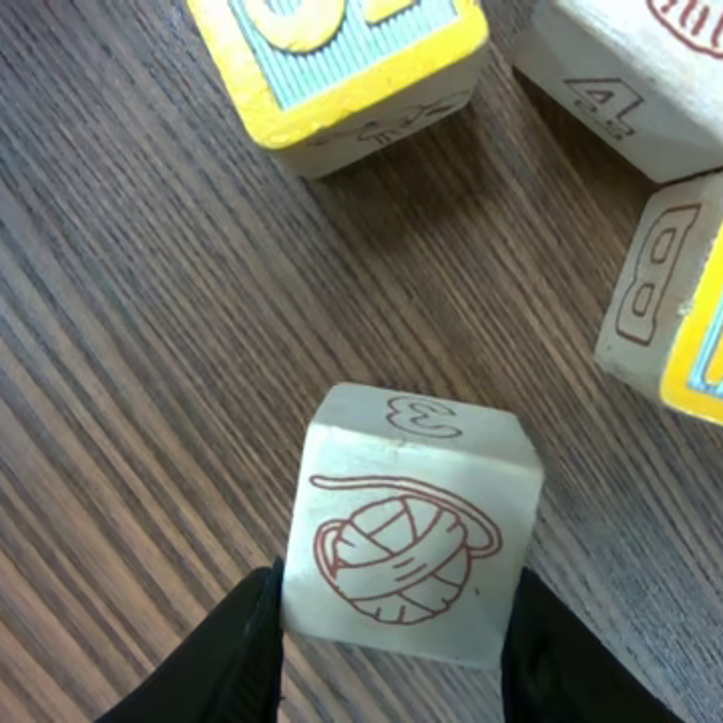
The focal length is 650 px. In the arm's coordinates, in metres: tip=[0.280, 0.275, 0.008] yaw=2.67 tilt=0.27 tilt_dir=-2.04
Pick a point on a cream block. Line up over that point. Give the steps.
Cream block: pixel (410, 527)
Spot straight below the gripper: (392, 598)
Gap right in the picture ≈ 0.003 m
Gap up in the picture ≈ 0.015 m
Picture right, in the arm's axes = (cos(yaw), sin(yaw)) = (cos(2.67), sin(2.67)) = (-0.891, 0.454)
Picture up, in the arm's axes = (-sin(yaw), cos(yaw)) = (-0.454, -0.891)
Move = gap right × picture right + gap up × picture up = 0.003 × (-0.891, 0.454) + 0.015 × (-0.454, -0.891) = (-0.009, -0.012) m
New position = tip + move = (0.280, 0.275) + (-0.009, -0.012) = (0.271, 0.263) m
Distance to move = √((-0.009)² + (-0.012)²) = 0.015 m
Lined up before the move (within 0.02 m)? 0.015 < 0.02, so yes
